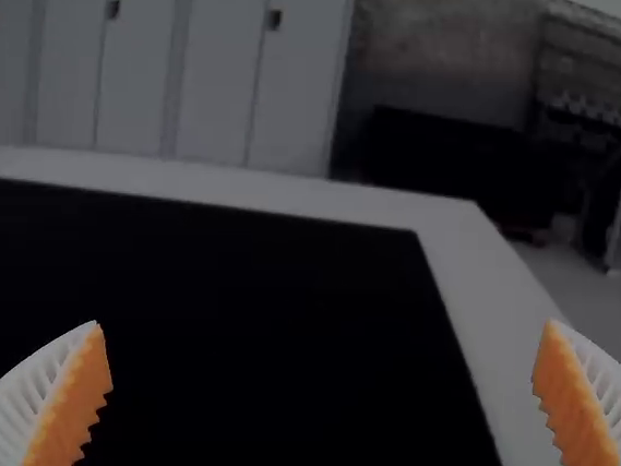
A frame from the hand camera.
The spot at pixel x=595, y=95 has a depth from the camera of 3.67 metres.
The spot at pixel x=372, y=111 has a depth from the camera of 3.69 metres.
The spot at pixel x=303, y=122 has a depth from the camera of 3.41 metres.
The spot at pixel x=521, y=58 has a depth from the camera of 3.63 metres.
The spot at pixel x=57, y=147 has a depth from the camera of 3.43 metres.
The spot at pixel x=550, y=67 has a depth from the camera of 3.63 metres.
